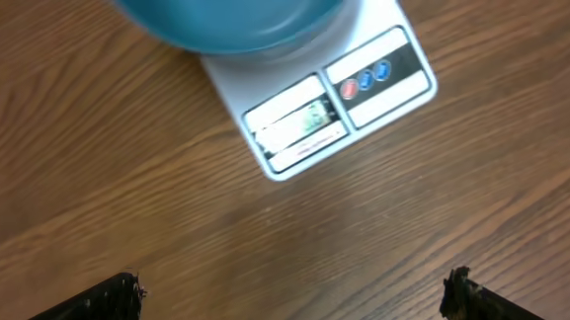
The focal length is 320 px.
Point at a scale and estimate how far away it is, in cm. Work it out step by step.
Pixel: (311, 99)
Edge pixels: (236, 123), (411, 27)
Size in pixels = √((411 - 236)² + (123 - 27)²) = 200 px
Actual size ≈ 15.3 cm
Depth = focal length · actual size / size in pixels = 320 · 15.3 / 200 = 24.5 cm
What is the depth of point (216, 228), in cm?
27.8
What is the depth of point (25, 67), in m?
0.29
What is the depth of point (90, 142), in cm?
28.4
